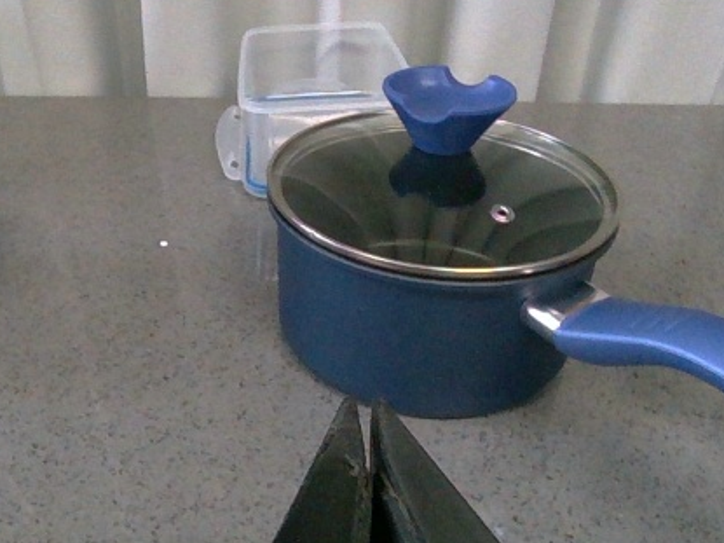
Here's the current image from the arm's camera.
Question: In terms of depth, which comes first from the camera: point (253, 493) or point (143, 194)?
Answer: point (253, 493)

Question: Looking at this photo, what's the depth of point (262, 192) in cm?
Answer: 50.5

Question: Figure out the depth difference between point (84, 58) and the closer point (88, 278)
Measure in cm.
Answer: 25.1

Question: What is the depth value of point (250, 308) in cm?
Answer: 40.1

Question: I'd like the distance from the camera to point (571, 259). Measure in cm.
Answer: 29.6

Question: distance point (262, 192) and point (253, 493)
Measure in cm.
Answer: 26.2

Question: Tell me the distance between point (84, 58) and point (571, 259). Measure in cm.
Answer: 56.1

